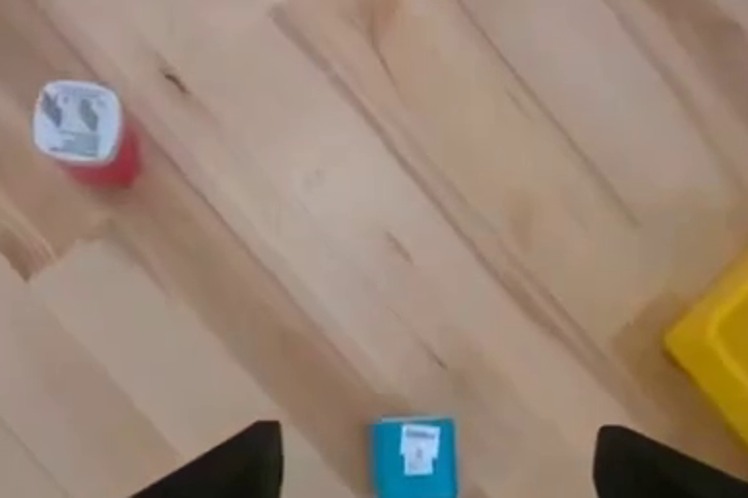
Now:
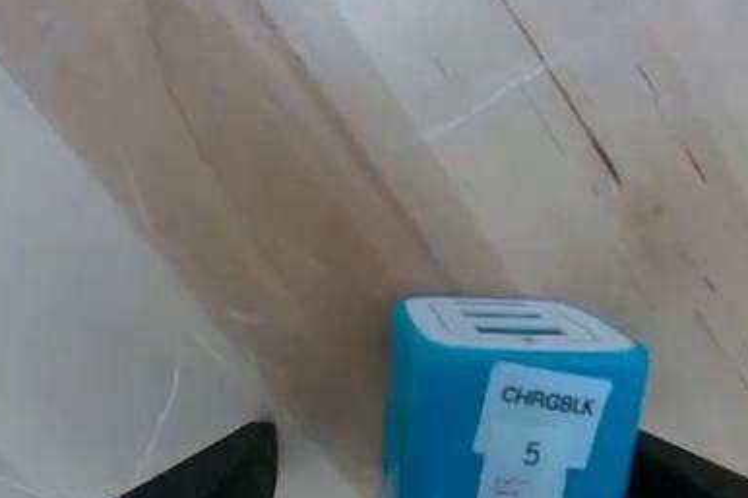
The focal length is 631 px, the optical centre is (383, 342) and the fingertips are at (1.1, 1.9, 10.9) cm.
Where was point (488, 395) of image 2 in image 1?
[402, 435]
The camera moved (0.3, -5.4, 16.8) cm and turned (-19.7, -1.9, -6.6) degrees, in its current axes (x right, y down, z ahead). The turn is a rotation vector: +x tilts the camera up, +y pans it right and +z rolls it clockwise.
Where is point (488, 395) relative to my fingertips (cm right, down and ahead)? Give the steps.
Same point in image 1: (402, 435)
Lens distortion: small
Corrected for the turn = (402, 435) rotated by (19.7, 1.9, 6.6) degrees = (425, 219)
Parallax in y = 219 - 395 = -176 px
Pixels from centre = 219 - 342 = -123 px
Depth = (focal length * move down - pixels from centre * move ahead) / parallax = (631 * (-5.4) - (-123) * 16.8) / (-176) = (-3407.4 - (-2066.4)) / (-176) = -1341 / (-176) = 7.6 cm
Right of the camera = (x - centre x) * depth / focal length = (488 - 383) * 7.6 / 631 = 1.3 cm
Down from the camera = (y - centre y) * depth / focal length = (395 - 342) * 7.6 / 631 = 0.6 cm
From the fingertips = (right, down, depth) - fingertips = (1.3, 0.6, 7.6) - (1.1, 1.9, 10.9) = (0.2, -1.3, -3.3) cm
Between the fingers? no
